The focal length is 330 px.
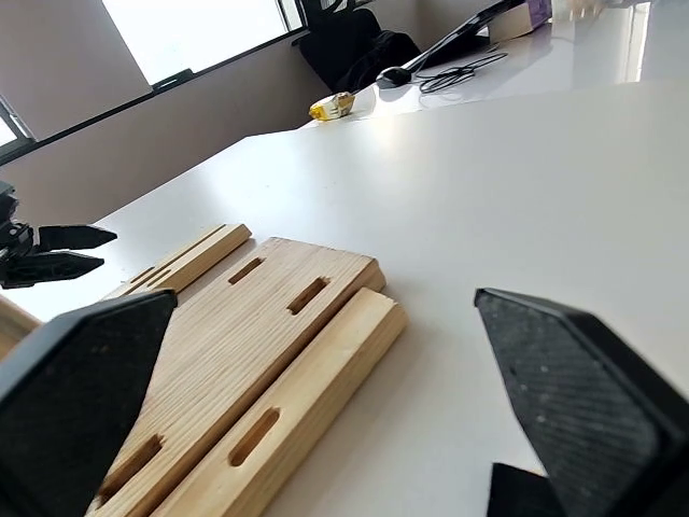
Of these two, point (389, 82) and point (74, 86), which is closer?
point (389, 82)

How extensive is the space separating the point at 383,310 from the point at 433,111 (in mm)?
469

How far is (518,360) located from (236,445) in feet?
0.47

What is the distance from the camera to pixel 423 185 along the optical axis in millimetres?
343

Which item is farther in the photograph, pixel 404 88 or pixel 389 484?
pixel 404 88

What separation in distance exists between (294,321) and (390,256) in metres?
0.10

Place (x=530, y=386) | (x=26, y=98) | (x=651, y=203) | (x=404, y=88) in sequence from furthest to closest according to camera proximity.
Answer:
(x=26, y=98), (x=404, y=88), (x=651, y=203), (x=530, y=386)

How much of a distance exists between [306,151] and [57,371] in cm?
61.9

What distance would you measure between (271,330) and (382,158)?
0.33 m

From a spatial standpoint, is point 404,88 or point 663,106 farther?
point 404,88

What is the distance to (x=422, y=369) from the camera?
0.583 feet

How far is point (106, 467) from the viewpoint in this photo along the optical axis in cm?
6.6

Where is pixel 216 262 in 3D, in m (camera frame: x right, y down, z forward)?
(-0.132, -0.018, 0.370)

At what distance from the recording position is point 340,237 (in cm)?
32.2

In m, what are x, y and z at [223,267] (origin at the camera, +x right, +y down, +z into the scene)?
(-0.121, -0.012, 0.361)

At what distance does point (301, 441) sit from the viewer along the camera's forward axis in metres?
0.16

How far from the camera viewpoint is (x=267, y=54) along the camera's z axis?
1.54 metres

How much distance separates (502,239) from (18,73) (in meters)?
1.60

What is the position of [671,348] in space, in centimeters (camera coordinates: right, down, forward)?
(15.0, 3.1, 14.3)

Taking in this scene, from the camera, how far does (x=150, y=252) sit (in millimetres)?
478

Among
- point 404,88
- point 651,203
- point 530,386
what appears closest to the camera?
point 530,386

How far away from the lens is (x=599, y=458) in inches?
2.04

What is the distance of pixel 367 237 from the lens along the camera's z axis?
304 mm
